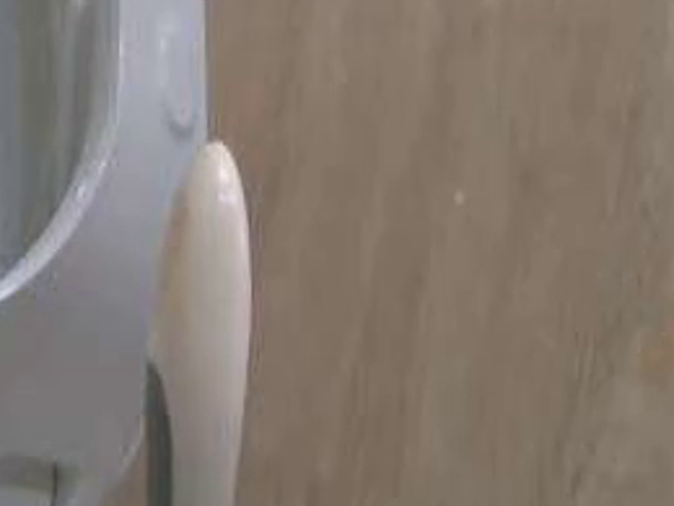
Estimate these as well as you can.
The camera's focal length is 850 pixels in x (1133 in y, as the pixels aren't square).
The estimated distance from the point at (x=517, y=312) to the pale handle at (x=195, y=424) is 57.4 cm.
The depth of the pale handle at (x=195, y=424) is 16.3 cm.
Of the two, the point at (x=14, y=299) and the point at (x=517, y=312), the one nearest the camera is the point at (x=14, y=299).
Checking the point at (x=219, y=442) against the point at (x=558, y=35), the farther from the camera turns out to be the point at (x=558, y=35).
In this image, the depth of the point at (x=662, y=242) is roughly 68.9 cm.
